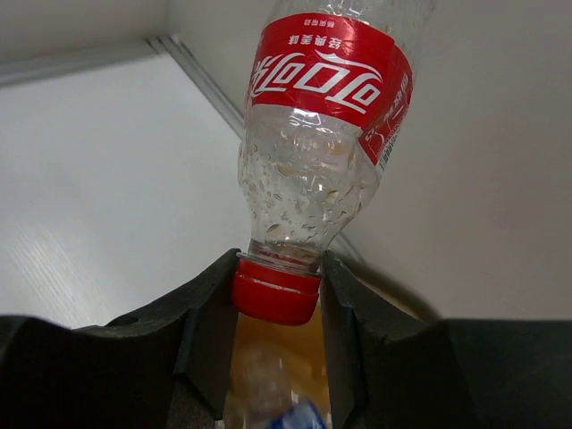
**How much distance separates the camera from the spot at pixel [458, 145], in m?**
0.508m

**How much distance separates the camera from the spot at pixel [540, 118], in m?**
0.420m

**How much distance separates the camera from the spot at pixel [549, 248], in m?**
0.481m

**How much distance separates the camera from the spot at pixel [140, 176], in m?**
0.654m

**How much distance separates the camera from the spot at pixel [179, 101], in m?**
0.778m

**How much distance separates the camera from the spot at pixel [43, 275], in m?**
0.516m

